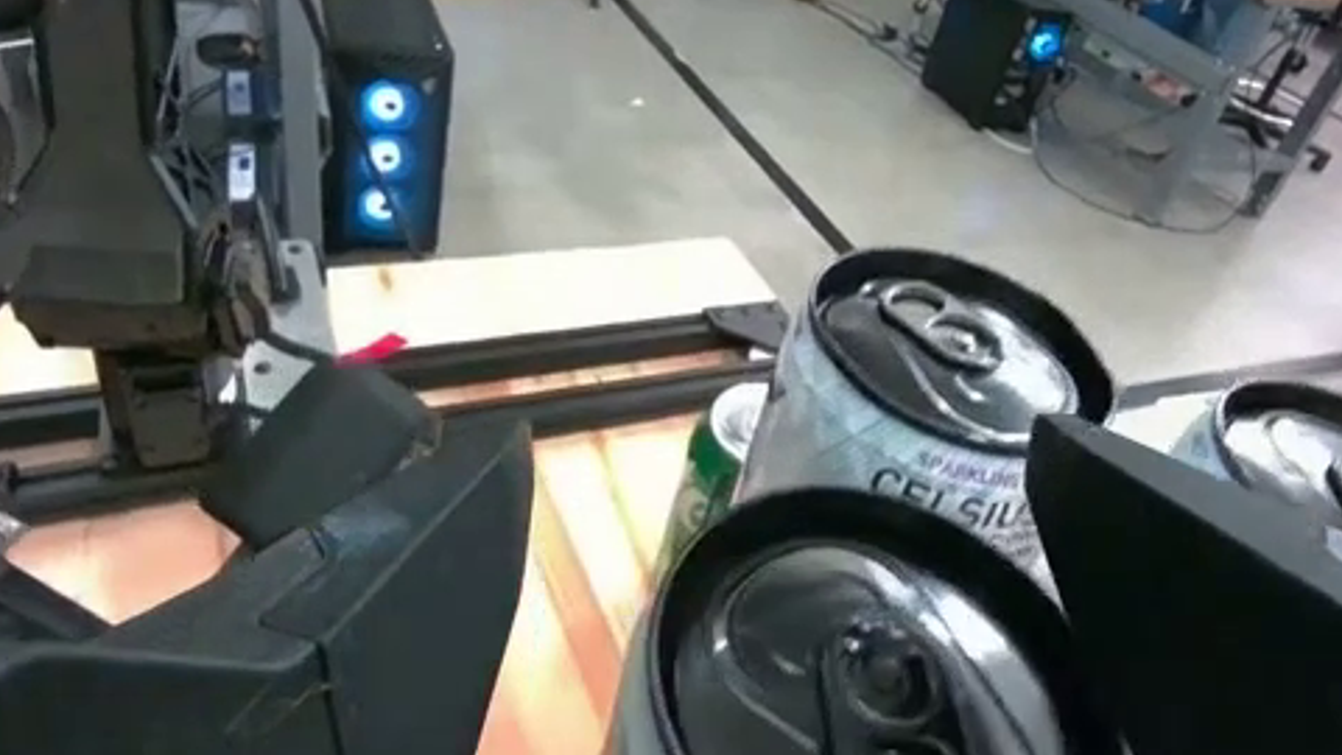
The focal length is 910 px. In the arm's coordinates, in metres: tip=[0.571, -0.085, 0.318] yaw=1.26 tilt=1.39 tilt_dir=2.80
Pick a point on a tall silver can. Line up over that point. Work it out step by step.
Tall silver can: at (848, 636)
Going straight down, the gripper lands at: (783, 530)
Error right in the image ≈ 0.007 m
Error up in the image ≈ -0.012 m
Image right, in the arm's axes = (cos(yaw), sin(yaw)) = (cos(1.26), sin(1.26)) = (0.306, 0.952)
Image up, in the arm's axes = (-sin(yaw), cos(yaw)) = (-0.952, 0.306)
Move = error right × image right + error up × image up = 0.007 × (0.306, 0.952) + (-0.012) × (-0.952, 0.306) = (0.014, 0.003) m
New position = tip + move = (0.571, -0.085) + (0.014, 0.003) = (0.585, -0.082) m
Distance to move = √(0.014² + 0.003²) = 0.014 m
Already lined up (within 0.02 m)? 0.014 < 0.02, so yes
